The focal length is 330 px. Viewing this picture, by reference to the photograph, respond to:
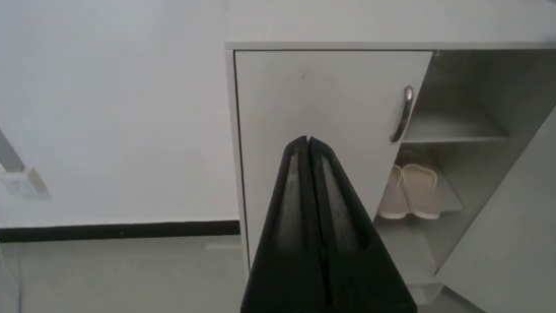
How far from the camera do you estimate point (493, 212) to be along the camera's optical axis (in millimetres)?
639

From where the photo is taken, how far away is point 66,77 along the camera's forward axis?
682mm

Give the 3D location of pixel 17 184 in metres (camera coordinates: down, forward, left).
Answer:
(0.071, 0.839, 0.665)

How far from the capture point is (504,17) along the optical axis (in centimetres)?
45.7

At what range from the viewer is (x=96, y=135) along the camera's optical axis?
2.564ft

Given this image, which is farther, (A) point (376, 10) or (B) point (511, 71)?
(B) point (511, 71)

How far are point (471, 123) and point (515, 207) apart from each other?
0.583 feet

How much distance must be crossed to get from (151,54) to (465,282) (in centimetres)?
87.3

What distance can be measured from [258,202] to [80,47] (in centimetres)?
46.5

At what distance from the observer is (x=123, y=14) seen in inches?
23.96

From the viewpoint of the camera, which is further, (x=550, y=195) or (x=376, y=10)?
(x=550, y=195)

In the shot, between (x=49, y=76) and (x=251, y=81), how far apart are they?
0.53 meters

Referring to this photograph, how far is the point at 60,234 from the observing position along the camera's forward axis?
1007 mm

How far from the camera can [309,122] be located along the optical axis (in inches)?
17.56

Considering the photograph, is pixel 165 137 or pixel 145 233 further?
pixel 145 233

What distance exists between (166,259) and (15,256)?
459 millimetres

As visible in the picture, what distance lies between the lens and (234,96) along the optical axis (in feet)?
1.30

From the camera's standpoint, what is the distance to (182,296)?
930 millimetres

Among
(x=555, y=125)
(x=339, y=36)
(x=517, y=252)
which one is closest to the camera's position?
(x=339, y=36)

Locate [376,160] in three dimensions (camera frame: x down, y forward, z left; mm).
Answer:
(5, 513, -154)

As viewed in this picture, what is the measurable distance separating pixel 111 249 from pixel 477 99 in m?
1.07

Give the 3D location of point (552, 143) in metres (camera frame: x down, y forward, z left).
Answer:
(-0.020, 0.517, -0.438)

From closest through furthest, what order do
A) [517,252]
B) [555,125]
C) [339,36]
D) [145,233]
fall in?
[339,36]
[555,125]
[517,252]
[145,233]
